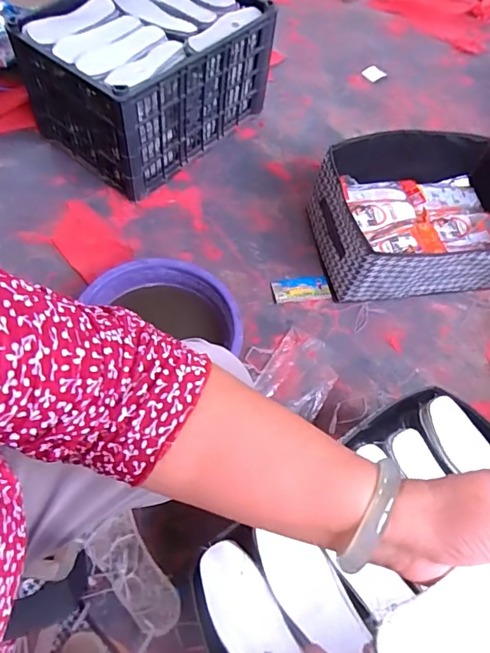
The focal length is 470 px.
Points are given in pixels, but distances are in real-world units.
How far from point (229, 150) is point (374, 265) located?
57.4 cm

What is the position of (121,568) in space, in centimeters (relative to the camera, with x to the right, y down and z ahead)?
(-18.4, 36.0, 72.3)

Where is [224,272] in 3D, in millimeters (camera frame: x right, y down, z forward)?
(-45, -119, 1033)

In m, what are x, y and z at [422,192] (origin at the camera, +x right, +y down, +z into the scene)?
(0.418, -0.317, 1.106)

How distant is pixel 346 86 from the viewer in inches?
53.83

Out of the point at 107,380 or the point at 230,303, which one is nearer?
the point at 107,380

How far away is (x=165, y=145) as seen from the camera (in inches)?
42.96

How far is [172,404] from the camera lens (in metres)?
0.308

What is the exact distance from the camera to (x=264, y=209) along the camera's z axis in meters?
1.132

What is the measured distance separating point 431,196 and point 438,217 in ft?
0.192

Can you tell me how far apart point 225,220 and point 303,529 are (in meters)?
0.915

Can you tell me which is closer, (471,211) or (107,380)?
(107,380)

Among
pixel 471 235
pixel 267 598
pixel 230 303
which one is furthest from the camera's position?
pixel 471 235

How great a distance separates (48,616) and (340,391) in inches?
25.72

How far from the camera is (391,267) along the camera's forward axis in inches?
34.44

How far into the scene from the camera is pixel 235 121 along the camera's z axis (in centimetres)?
125.7

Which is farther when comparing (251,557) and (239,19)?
(239,19)

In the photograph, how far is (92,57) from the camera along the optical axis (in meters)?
0.981

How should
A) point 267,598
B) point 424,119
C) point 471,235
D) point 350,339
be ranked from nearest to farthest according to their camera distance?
point 267,598, point 350,339, point 471,235, point 424,119

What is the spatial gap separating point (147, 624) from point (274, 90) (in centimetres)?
126.5

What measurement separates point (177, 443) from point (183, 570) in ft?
1.753

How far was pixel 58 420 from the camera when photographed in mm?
279

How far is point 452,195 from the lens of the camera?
1.121 metres
